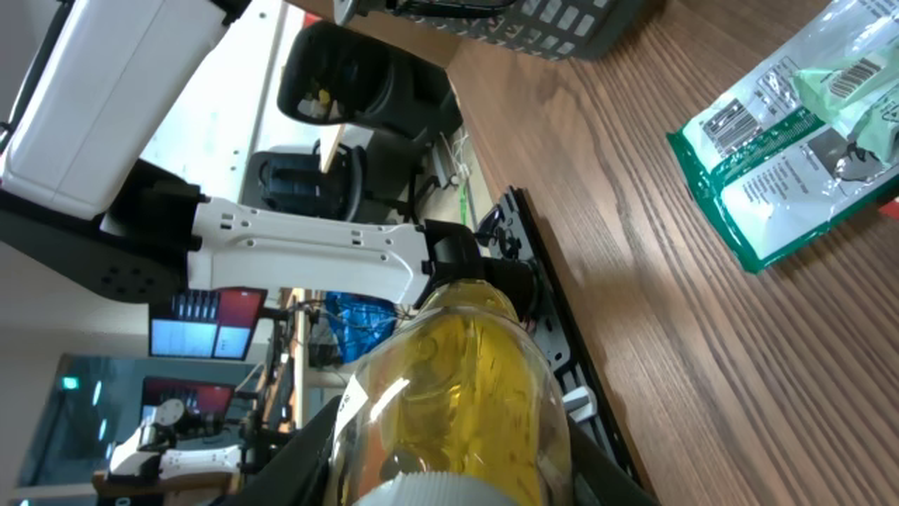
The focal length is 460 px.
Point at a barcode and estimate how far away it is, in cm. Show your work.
Pixel: (732, 127)
Edges: (719, 112), (743, 144)
Apparent span = sqrt((743 - 719)^2 + (144 - 112)^2) = 40 px
Physical span: about 3.0 cm
Distance = focal length * physical span / apparent span = 460 * 3.0 / 40 = 34.5 cm
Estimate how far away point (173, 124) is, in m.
2.541
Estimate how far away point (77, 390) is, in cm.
315.8
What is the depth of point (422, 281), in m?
0.413
